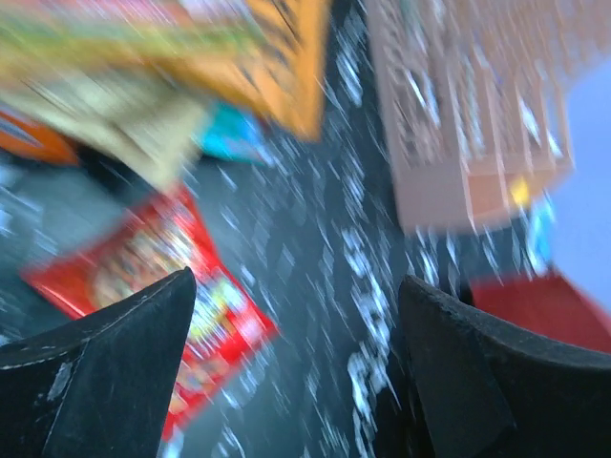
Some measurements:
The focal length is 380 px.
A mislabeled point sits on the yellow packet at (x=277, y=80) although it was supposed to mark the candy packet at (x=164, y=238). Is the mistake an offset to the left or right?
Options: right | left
right
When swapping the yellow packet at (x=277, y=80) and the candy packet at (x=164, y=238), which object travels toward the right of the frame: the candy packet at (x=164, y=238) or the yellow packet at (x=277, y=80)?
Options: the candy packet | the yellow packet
the candy packet
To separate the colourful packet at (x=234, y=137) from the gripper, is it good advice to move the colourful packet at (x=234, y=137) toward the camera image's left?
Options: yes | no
yes
